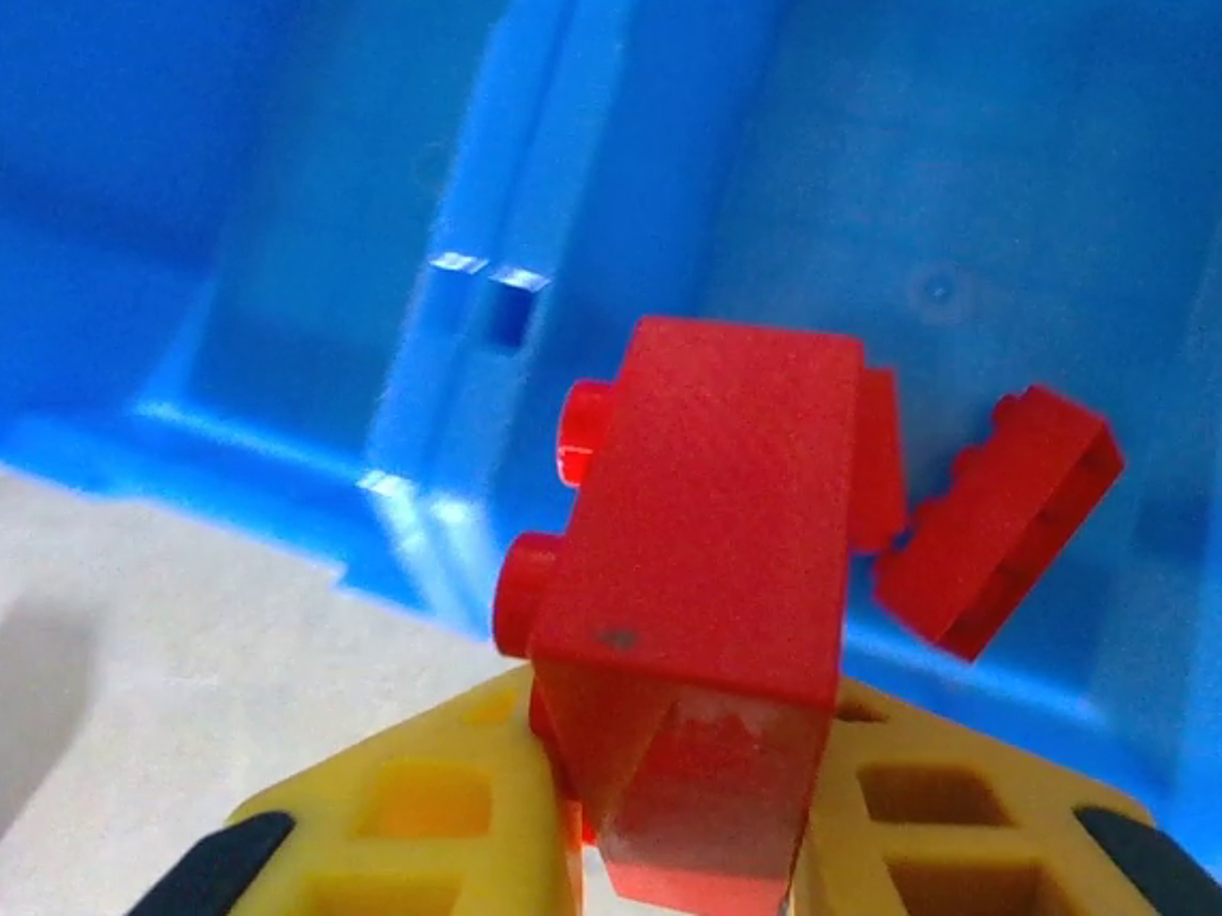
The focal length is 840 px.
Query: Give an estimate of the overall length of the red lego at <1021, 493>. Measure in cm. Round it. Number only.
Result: 6
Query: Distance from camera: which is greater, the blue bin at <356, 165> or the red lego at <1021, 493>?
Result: blue bin
